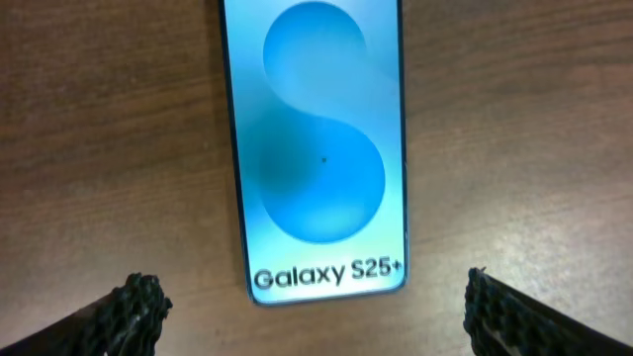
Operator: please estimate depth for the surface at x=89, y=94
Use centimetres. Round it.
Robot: About 13 cm.
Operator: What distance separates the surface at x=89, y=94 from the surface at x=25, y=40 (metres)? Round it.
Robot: About 0.03 m.
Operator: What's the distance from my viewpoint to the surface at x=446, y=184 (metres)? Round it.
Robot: About 0.16 m.
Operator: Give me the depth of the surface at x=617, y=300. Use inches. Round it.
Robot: About 7 in.
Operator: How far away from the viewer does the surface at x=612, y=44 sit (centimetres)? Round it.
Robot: About 16 cm.
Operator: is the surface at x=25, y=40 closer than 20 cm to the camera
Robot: Yes.
